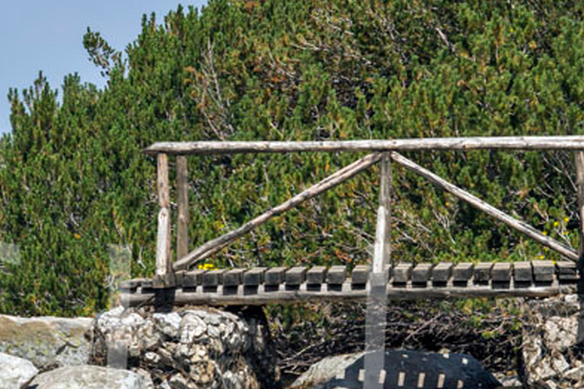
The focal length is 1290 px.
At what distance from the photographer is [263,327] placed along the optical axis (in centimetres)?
2240

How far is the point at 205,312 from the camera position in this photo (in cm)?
2087

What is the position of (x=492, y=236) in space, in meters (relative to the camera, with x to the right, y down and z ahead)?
(3.66, 0.77, 23.38)

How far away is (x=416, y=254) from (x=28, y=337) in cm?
698

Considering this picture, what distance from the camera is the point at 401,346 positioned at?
23.6m

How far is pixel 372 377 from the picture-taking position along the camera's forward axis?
21.4 metres

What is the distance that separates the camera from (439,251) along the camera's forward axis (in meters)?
23.3

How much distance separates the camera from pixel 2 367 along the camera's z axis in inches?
766

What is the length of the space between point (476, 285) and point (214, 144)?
4.60 metres

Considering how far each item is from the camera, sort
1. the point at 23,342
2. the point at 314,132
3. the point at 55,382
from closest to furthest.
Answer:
the point at 55,382 < the point at 23,342 < the point at 314,132

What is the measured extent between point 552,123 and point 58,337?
9348mm

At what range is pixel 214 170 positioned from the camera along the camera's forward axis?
27.9 metres

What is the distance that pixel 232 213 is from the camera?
2457 cm

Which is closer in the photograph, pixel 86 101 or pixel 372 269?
pixel 372 269

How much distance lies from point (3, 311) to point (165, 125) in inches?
210

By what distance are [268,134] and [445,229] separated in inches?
193

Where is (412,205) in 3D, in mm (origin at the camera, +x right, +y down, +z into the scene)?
(2197, 200, 23533)

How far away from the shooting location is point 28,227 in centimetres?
2694

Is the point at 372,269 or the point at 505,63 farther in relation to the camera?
the point at 505,63

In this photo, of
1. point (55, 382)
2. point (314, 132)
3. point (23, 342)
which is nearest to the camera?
point (55, 382)

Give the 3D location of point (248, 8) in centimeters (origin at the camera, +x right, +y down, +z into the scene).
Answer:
(-107, -473, 3338)

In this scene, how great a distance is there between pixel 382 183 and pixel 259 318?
3726 mm

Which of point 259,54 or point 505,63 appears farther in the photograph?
point 259,54
